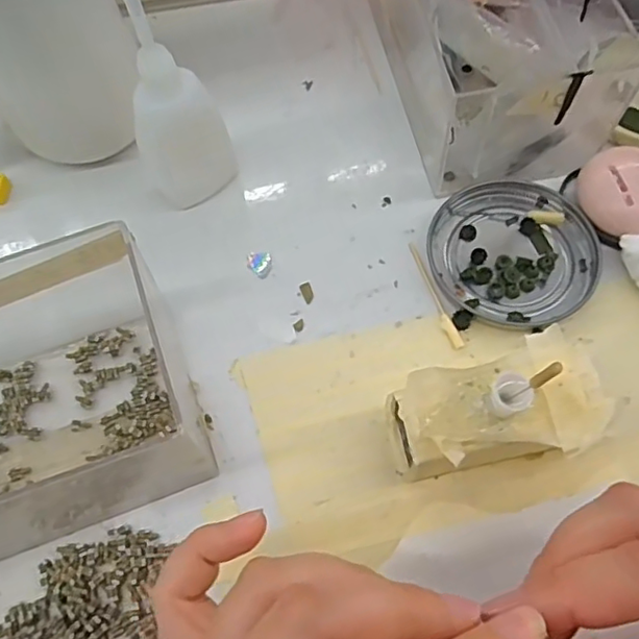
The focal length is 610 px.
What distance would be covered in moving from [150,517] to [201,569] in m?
0.080

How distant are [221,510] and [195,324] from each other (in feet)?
0.283

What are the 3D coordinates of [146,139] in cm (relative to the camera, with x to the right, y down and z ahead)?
(-7.9, -8.3, 28.2)

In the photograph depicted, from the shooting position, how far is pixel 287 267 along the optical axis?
0.988 feet

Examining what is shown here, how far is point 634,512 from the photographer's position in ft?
0.553

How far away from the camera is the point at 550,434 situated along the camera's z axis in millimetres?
226

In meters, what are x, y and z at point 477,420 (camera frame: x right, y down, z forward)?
(0.060, 0.038, 0.229)

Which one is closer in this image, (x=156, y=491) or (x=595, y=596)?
(x=595, y=596)

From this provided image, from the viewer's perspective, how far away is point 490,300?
287mm

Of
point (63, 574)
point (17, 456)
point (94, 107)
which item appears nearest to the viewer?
point (63, 574)

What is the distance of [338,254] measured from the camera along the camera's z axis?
0.303 m

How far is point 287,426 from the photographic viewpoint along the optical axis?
26.7 centimetres

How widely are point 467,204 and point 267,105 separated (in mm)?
127

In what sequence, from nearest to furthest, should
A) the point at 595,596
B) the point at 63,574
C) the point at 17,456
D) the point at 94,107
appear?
the point at 595,596 < the point at 63,574 < the point at 17,456 < the point at 94,107

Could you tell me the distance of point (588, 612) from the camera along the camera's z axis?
15.3 cm

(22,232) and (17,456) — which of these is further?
(22,232)

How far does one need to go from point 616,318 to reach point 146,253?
0.228 m

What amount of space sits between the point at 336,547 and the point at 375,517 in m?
0.020

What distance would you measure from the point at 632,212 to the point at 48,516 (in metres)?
0.286

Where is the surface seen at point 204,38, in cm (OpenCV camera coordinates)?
(-7.0, -17.2, 37.4)

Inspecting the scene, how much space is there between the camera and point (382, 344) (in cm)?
28.1

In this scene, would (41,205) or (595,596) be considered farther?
(41,205)

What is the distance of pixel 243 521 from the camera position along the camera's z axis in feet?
0.603
